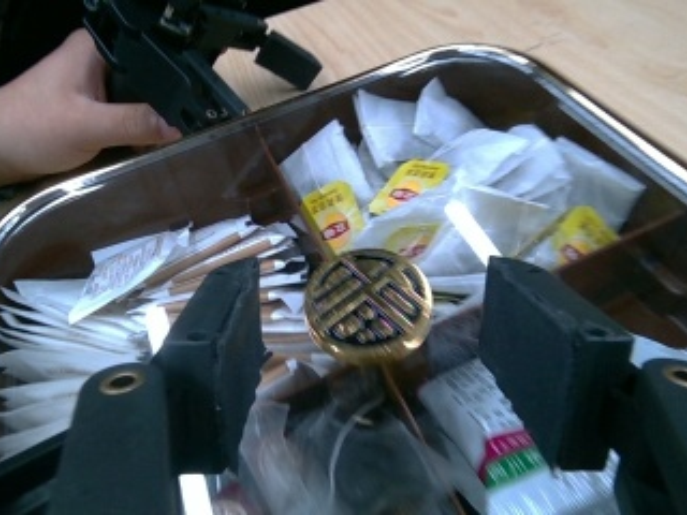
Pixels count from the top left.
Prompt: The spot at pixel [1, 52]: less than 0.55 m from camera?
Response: yes

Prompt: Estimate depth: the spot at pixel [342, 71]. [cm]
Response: about 33.9 cm

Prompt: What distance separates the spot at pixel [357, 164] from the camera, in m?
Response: about 0.209 m

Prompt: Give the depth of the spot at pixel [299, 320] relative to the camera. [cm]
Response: about 16.0 cm

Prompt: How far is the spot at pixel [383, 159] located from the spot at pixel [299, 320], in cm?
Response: about 8.7 cm

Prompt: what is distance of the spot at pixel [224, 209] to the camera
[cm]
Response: about 23.7 cm

